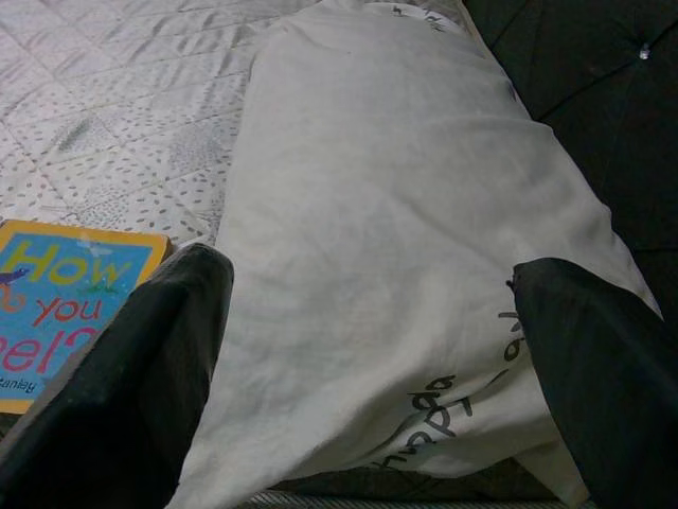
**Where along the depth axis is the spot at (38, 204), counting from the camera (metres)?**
0.46 m

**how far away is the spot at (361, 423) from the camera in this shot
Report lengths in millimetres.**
239 mm

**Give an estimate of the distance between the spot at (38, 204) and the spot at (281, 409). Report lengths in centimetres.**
38 cm

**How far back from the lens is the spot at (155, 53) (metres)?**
0.72 m

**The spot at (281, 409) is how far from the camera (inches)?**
10 in

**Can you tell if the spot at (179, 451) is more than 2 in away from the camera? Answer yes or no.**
Yes

